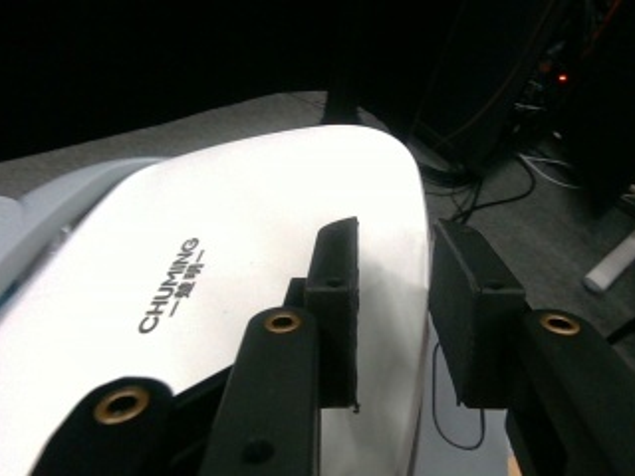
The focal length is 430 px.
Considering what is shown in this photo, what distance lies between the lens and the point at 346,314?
76 mm

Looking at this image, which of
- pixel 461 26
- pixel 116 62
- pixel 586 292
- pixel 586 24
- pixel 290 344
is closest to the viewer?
pixel 290 344

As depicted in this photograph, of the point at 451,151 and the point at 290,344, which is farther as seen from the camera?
the point at 451,151

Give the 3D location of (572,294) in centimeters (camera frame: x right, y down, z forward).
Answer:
(82.0, 18.2, 132.0)

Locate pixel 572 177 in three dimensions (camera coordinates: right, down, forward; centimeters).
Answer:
(107.3, -25.5, 172.7)

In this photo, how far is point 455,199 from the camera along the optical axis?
153.4cm

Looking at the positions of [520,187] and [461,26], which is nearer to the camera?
[461,26]

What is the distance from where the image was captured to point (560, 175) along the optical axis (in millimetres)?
1725

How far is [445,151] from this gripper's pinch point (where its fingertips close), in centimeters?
157.1

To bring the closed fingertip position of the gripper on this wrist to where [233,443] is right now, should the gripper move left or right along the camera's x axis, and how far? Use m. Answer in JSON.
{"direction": "left", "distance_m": 0.028}

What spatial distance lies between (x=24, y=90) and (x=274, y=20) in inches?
25.65

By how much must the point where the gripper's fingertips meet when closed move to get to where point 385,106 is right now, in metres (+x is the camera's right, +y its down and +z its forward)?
(0.205, -0.433, 1.268)

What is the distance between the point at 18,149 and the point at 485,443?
4.321ft

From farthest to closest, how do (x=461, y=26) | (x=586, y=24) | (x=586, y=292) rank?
(x=586, y=24) > (x=586, y=292) > (x=461, y=26)

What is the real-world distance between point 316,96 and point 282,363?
184.2 centimetres

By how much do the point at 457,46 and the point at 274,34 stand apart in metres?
0.547

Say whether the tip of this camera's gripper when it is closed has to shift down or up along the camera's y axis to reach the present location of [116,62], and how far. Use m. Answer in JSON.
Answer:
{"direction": "up", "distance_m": 0.442}

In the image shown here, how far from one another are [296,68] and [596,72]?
1122 mm

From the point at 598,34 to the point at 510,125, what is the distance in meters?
0.451

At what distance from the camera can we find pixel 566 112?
169.8 centimetres

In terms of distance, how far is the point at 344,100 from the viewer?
1396 millimetres

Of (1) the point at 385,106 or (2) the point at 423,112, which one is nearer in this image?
(1) the point at 385,106

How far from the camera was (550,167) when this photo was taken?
5.763ft

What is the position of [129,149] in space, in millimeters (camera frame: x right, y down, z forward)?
(-544, -258, 1304)

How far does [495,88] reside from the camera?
1.240 m

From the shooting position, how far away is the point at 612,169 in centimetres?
136.6

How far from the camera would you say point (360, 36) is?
1238 mm
